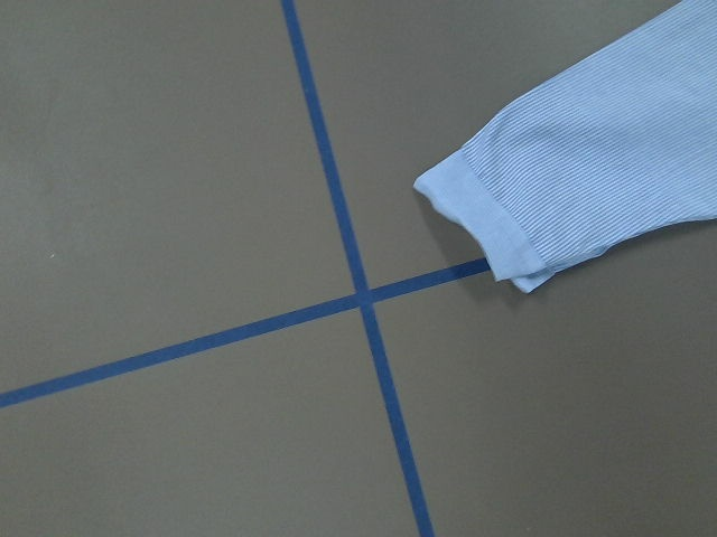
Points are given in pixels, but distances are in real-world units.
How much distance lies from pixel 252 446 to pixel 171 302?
0.396ft

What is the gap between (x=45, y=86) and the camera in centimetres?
41.0

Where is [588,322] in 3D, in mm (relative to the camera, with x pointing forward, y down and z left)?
(370, 36, -163)

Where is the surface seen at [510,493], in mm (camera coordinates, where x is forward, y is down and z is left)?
(359, 154, -104)

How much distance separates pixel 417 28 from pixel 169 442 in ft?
1.18

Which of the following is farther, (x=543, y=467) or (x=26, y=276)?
(x=26, y=276)

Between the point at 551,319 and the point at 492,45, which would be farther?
the point at 492,45

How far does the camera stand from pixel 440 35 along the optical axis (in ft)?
1.31

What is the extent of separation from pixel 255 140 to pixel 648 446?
1.172 feet

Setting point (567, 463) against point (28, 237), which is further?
point (28, 237)

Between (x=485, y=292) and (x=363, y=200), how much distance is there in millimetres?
112

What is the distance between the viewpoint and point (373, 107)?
1.297 ft

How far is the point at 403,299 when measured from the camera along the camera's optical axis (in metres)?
0.38

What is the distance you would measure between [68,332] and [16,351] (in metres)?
0.04

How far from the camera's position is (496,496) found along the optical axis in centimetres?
36.0

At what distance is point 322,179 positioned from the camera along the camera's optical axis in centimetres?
39.1

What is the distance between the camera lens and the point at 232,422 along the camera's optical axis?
0.37m

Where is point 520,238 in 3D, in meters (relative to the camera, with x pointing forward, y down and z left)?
(0.362, -0.023, -0.112)

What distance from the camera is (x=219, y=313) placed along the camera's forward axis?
0.38 m

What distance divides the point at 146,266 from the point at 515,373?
11.06 inches

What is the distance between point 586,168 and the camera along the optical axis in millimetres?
378
